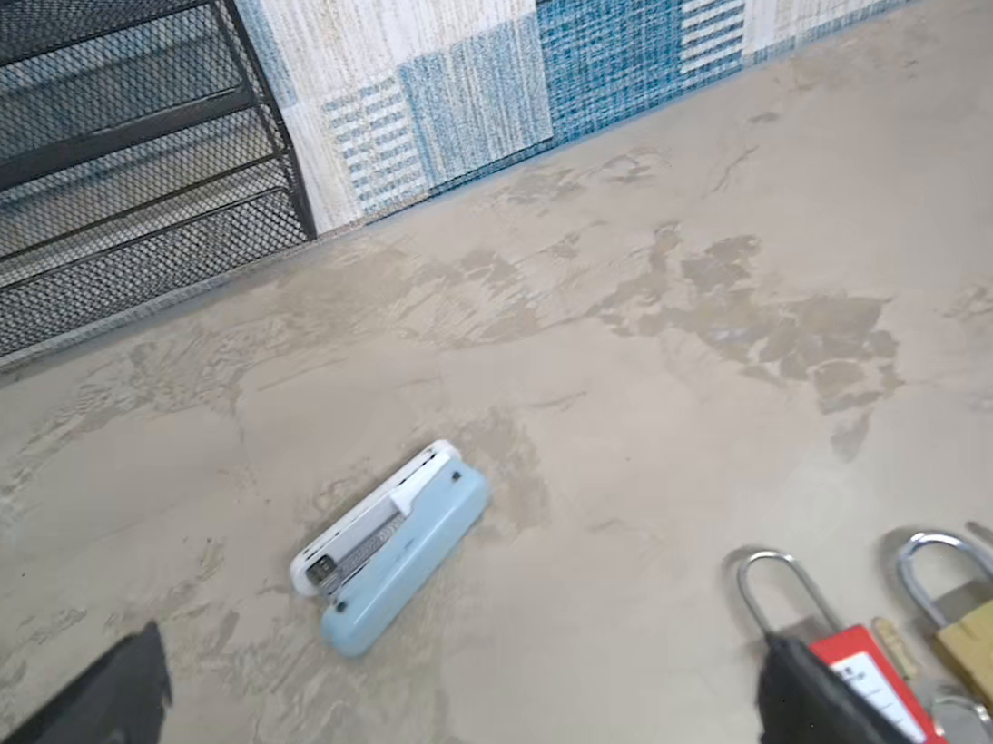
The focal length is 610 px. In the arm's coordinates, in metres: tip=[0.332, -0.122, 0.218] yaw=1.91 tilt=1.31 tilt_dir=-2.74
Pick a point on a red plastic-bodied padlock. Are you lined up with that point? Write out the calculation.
Red plastic-bodied padlock: at (853, 655)
Going straight down, the gripper lands: below the image
Gap right in the image ≈ 0.120 m
Gap up in the image ≈ 0.057 m
Image right, in the arm's axes = (cos(yaw), sin(yaw)) = (cos(1.91), sin(1.91)) = (-0.333, 0.943)
Image up, in the arm's axes = (-sin(yaw), cos(yaw)) = (-0.943, -0.333)
Move = gap right · image right + gap up · image up = 0.120 · (-0.333, 0.943) + 0.057 · (-0.943, -0.333) = (-0.094, 0.094) m
Target = tip + move = (0.332, -0.122) + (-0.094, 0.094) = (0.238, -0.028) m
Distance to move = √((-0.094)² + 0.094²) = 0.133 m
Lined up (within 0.02 m)? 0.133 ≥ 0.02, so no
